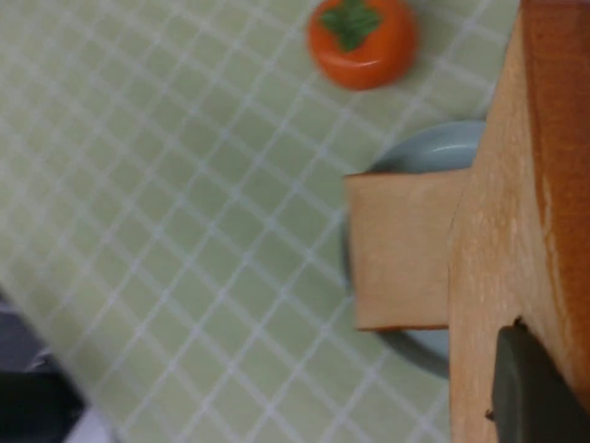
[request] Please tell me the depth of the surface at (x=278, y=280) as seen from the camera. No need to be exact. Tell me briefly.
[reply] About 48 centimetres from the camera.
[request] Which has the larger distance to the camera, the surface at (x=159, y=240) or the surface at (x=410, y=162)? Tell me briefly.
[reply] The surface at (x=159, y=240) is further.
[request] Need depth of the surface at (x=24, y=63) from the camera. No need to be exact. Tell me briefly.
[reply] 76 centimetres or so.
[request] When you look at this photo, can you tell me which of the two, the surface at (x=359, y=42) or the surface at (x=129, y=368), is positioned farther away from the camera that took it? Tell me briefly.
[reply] Farther: the surface at (x=129, y=368)
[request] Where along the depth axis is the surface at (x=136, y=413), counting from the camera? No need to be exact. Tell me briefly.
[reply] I'd estimate 52 centimetres.
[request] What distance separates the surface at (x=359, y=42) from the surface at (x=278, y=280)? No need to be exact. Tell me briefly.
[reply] It comes to 20 centimetres.
